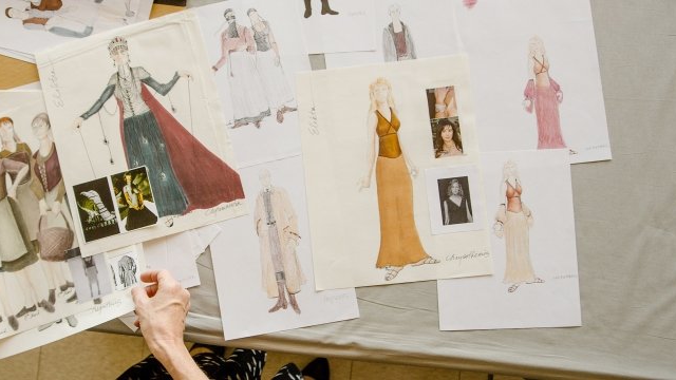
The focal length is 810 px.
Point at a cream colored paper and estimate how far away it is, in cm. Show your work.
Position in the image: (351, 166)
Opposite edges: (378, 64), (382, 284)
Size in the image = sqrt((382 - 378)^2 + (284 - 64)^2) = 220 px
Real size ≈ 34.8 cm
Depth = focal length * real size / size in the image = 810 * 34.8 / 220 = 128.1 cm
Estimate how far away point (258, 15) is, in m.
1.297
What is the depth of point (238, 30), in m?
1.297
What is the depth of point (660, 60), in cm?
129.7
